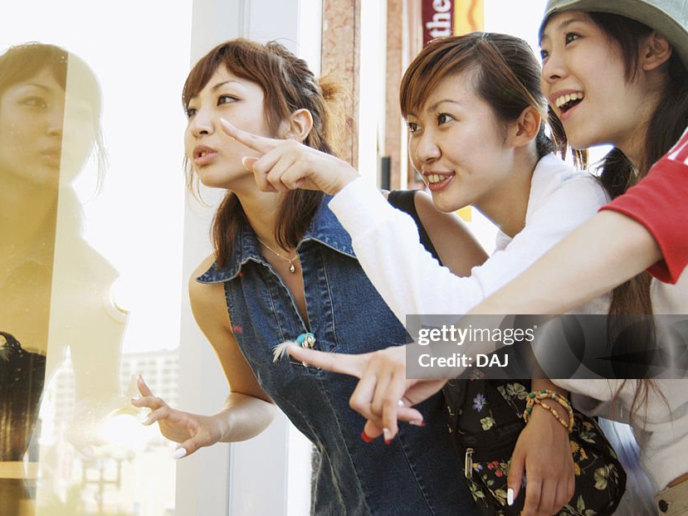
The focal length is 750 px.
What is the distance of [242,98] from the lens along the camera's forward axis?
127 cm

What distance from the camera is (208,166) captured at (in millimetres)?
1229

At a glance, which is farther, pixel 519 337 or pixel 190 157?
pixel 190 157

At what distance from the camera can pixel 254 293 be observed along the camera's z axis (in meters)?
1.25

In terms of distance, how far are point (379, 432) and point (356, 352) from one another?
38cm

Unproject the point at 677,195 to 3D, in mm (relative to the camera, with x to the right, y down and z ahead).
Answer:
(304, -57, 693)

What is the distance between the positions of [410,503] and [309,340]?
0.94 feet

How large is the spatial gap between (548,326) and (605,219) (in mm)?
235

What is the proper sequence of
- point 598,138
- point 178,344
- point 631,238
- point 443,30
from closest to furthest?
point 631,238 → point 598,138 → point 178,344 → point 443,30

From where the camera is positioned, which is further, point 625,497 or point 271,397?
point 271,397

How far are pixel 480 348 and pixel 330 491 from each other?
2.02ft

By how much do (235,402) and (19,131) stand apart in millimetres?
592

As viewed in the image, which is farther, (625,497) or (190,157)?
(190,157)

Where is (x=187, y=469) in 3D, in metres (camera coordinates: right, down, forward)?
(-0.35, 0.47, 1.67)

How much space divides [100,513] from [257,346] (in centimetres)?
46

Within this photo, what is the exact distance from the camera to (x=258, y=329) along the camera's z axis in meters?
1.22

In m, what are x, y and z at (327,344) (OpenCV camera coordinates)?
(-0.03, 0.13, 1.16)

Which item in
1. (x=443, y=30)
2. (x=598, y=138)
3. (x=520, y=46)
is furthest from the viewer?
(x=443, y=30)

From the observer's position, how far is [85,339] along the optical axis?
132 centimetres

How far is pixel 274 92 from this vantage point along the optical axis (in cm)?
130

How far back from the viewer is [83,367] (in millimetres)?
1317

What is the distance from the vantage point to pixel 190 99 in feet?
4.28

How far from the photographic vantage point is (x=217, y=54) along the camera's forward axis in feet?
4.30
